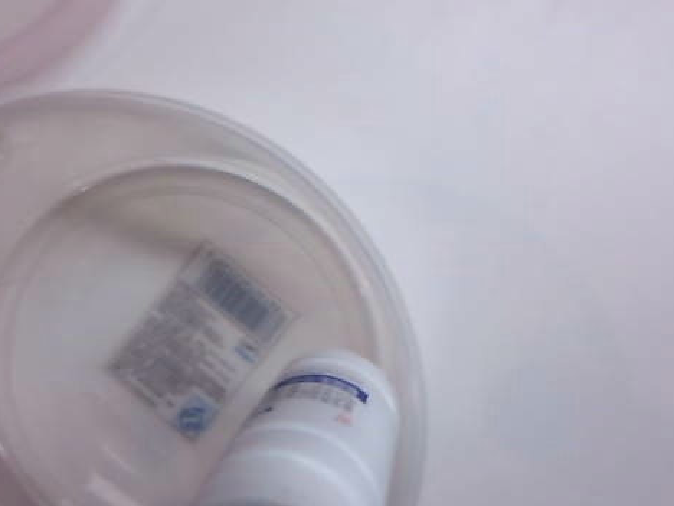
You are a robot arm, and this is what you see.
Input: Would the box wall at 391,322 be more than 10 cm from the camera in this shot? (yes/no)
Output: yes
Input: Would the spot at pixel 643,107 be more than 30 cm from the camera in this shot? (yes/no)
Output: no
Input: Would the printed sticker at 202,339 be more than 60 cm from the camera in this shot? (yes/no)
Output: no
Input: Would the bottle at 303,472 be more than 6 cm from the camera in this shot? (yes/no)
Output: yes
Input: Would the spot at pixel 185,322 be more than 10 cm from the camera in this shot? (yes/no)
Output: yes
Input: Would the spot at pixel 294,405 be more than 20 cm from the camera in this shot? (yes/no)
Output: no
